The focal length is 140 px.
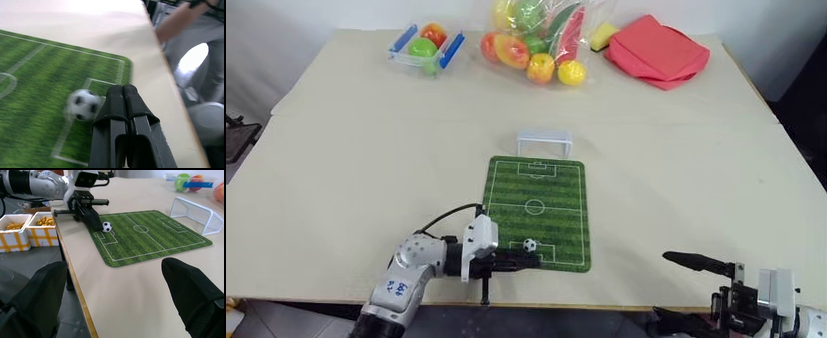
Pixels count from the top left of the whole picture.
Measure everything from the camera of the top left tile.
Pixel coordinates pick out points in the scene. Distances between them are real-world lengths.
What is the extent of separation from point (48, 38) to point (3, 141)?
0.16 meters

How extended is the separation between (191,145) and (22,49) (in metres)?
0.21

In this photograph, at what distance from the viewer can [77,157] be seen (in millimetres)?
85

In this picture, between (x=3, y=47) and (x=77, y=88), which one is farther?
(x=3, y=47)

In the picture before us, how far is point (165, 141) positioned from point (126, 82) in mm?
89

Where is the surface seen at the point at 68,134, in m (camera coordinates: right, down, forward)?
(-0.030, 0.035, 0.095)

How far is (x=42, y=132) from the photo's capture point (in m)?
0.10

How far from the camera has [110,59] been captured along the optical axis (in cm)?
17.6

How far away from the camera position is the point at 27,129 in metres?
0.10

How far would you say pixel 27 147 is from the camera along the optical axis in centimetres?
8.6

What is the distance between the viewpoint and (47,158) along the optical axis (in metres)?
0.08

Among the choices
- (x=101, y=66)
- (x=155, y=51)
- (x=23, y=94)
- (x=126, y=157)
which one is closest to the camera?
(x=126, y=157)

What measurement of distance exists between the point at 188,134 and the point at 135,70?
0.283 ft

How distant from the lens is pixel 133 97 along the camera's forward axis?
77 millimetres

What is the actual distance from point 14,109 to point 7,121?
1.1cm

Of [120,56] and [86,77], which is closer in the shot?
[86,77]

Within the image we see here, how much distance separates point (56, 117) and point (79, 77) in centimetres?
5.1

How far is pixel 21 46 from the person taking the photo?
0.18 m

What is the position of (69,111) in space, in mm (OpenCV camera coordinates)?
(-33, 21, 108)

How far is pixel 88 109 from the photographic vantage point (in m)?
0.10

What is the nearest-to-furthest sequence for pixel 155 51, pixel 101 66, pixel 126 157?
pixel 126 157
pixel 101 66
pixel 155 51

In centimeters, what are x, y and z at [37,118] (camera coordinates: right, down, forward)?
(-5.5, 2.5, 10.1)
